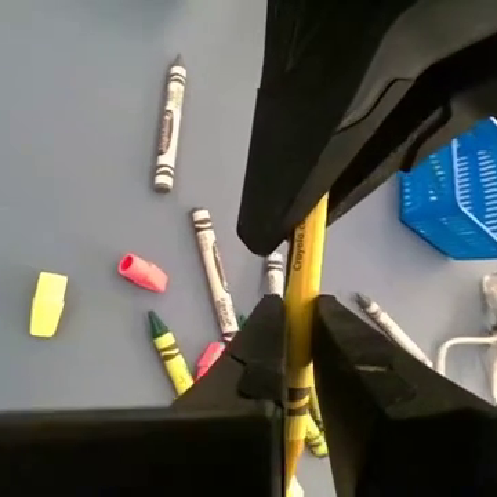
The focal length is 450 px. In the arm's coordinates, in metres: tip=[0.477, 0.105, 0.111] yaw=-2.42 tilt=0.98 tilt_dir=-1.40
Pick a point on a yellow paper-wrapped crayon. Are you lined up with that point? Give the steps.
Yellow paper-wrapped crayon: at (296, 276)
Going straight down, the gripper lands at: (114, 377)
Error right in the image: about -0.006 m, ignoring height (the point only appears right of the landing spot because of the viewpoint)
Error up in the image: about 0.008 m
Image right, in the arm's axes = (cos(yaw), sin(yaw)) = (cos(-2.42), sin(-2.42)) = (-0.751, -0.661)
Image up, in the arm's axes = (-sin(yaw), cos(yaw)) = (0.661, -0.751)
Move = error right * image right + error up * image up = -0.006 * (-0.751, -0.661) + 0.008 * (0.661, -0.751) = (0.010, -0.002) m
Goal = tip + move = (0.477, 0.105) + (0.010, -0.002) = (0.487, 0.103) m
Length of the move = sqrt(0.010^2 + (-0.002)^2) = 0.010 m
Lined up (within 0.02 m)? 0.010 < 0.02, so yes
